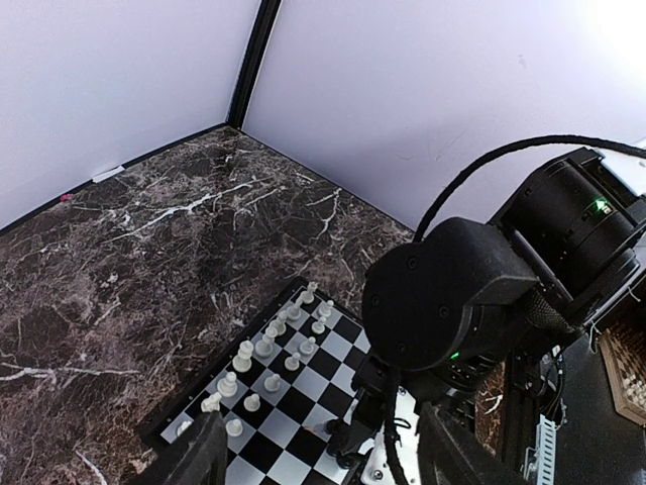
- Euclidean pixel column 156, row 175–pixel column 390, row 209 (centimeters): 48.4
- Euclidean distance pixel column 324, row 418 to pixel column 588, row 110 (centimeters): 66.5
- Euclidean distance pixel column 130, row 325 to pixel column 587, row 200 (centimeters): 41.4
- nearest pick (pixel column 587, row 200, pixel column 81, row 121): pixel column 587, row 200
- pixel column 324, row 418 distance from viewpoint (centimeters): 32.2
